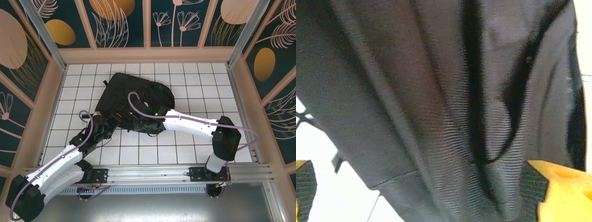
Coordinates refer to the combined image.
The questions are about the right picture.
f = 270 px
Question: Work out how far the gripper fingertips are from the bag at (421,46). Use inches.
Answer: 1.7 in

